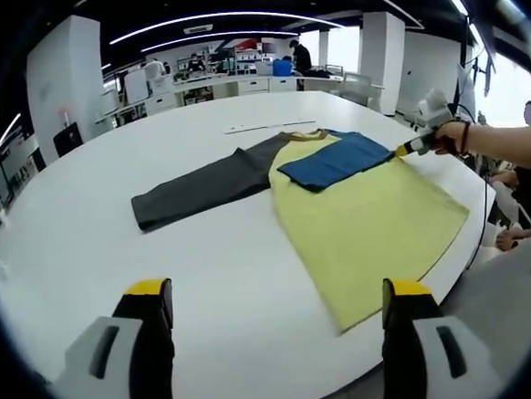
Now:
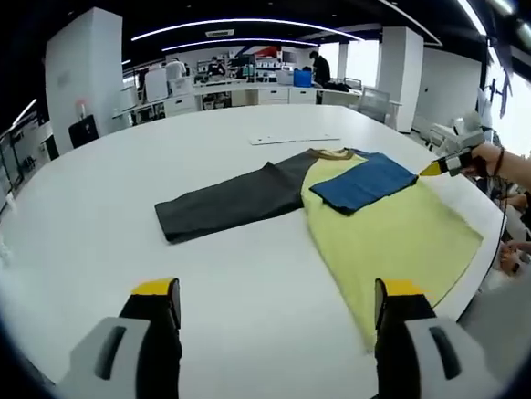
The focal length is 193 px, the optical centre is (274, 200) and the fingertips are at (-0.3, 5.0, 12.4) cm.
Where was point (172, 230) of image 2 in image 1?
[145, 219]
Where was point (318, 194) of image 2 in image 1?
[286, 173]
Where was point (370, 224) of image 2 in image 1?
[342, 201]
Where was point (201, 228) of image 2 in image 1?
[172, 215]
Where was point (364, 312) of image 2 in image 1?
[332, 291]
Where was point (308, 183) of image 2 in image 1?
[277, 165]
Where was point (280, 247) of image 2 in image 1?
[246, 227]
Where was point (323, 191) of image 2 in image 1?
[291, 170]
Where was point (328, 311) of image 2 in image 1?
[299, 293]
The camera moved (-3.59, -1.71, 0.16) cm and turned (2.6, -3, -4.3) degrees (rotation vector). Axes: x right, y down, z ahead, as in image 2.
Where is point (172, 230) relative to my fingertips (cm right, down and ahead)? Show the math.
Match in image 1: (145, 219)
Lens distortion: too large to triangulate
Depth by eye ~ 25.6 cm
Right of the camera ~ -15.1 cm
Down from the camera ~ 4.6 cm
Offset = (right, down, depth) - fingertips = (-15.1, 4.6, 25.6) - (-0.3, 5.0, 12.4) = (-14.8, -0.4, 13.2) cm
If I closed now, would that point be between the fingertips? no
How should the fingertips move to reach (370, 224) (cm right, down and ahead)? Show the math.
Match in image 1: (342, 201)
Lens distortion: too large to triangulate
Depth by eye ~ 28.4 cm
Right of the camera ~ 15.6 cm
Down from the camera ~ 3.9 cm
Offset = (right, down, depth) - fingertips = (15.6, 3.9, 28.4) - (-0.3, 5.0, 12.4) = (15.9, -1.1, 16.0) cm
If I closed now, would that point be between the fingertips? no
